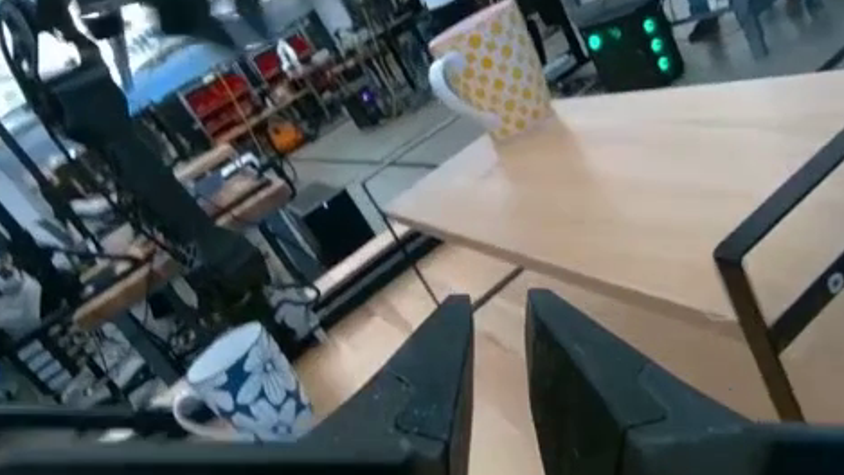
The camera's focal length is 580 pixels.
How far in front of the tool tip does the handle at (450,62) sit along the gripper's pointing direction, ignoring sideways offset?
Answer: About 42.0 cm, forward only.
